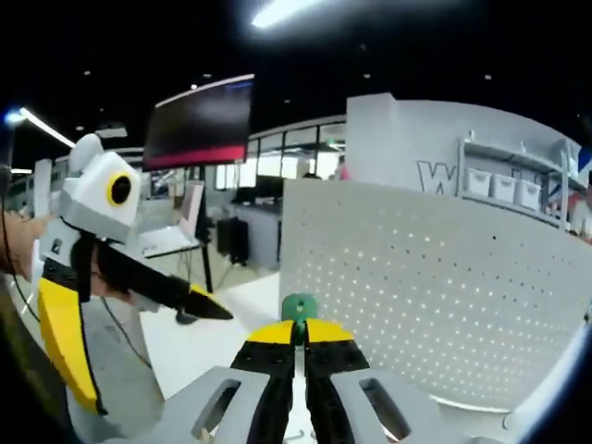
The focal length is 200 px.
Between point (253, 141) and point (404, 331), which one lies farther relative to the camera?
point (253, 141)

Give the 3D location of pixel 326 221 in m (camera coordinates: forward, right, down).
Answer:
(0.353, 0.048, -0.014)

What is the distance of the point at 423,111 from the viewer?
6.495ft

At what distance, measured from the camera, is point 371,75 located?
72.66 inches

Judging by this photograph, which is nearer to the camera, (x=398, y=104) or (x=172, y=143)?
(x=172, y=143)

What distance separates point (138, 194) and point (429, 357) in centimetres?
45.7

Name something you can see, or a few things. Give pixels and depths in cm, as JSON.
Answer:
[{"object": "mounting plate", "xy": [435, 287], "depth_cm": 22.9}, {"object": "hook assembly", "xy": [299, 306], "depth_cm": 12.5}]

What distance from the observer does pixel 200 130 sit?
0.597m

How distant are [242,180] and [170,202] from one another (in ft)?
7.307

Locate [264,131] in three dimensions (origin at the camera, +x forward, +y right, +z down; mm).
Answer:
(4800, -961, -2639)

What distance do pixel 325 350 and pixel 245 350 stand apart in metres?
0.034

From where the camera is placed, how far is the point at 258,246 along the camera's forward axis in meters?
2.567

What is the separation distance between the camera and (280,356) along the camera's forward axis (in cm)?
6.8

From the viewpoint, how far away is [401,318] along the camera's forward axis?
26.7 centimetres

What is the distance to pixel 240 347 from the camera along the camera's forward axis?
38.1cm

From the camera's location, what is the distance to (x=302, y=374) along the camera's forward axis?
323mm

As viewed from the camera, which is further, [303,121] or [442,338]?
[303,121]

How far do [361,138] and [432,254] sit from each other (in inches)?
108.52
